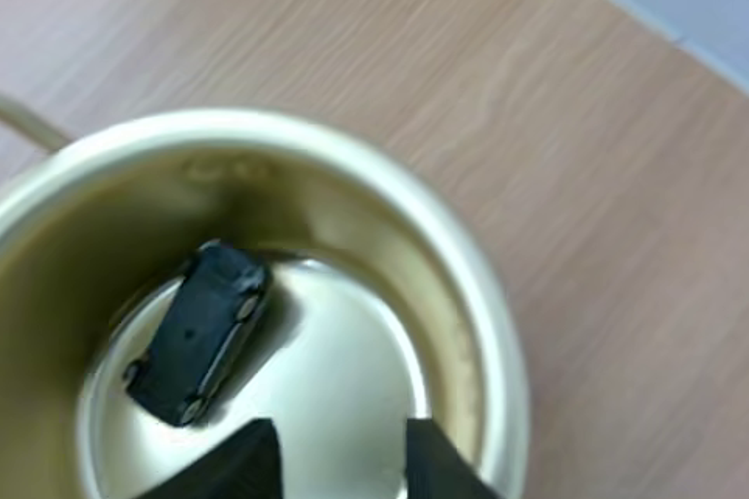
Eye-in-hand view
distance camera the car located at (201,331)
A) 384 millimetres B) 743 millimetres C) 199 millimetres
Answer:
C
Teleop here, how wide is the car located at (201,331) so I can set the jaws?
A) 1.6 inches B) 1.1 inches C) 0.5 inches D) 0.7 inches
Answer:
B
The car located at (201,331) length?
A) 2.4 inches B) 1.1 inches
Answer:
A
